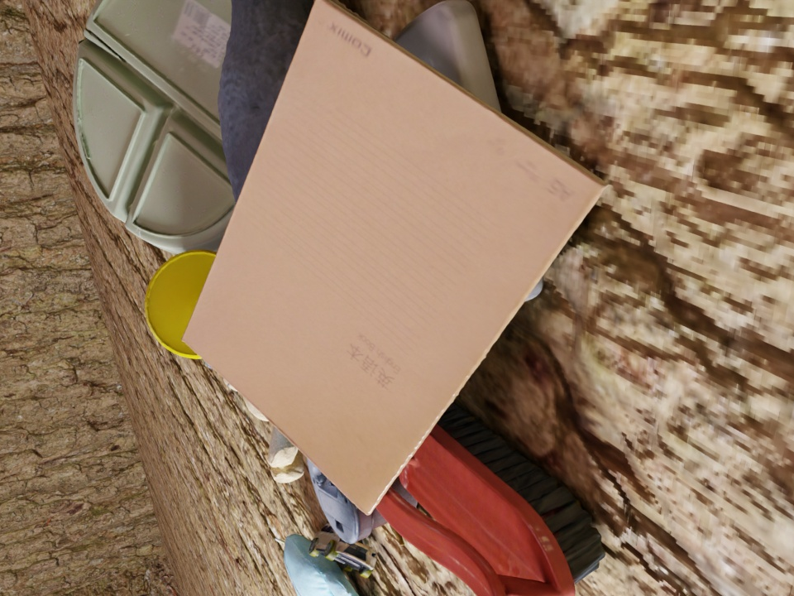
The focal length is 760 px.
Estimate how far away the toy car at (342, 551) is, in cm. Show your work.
Endpoints: (314, 538), (374, 569)
Real size: about 5.9 cm
Apparent size = sqrt((374 - 314)^2 + (569 - 538)^2) = 68 px
Distance from the camera = focal length * real size / apparent size = 760 * 5.9 / 68 = 65.9 cm
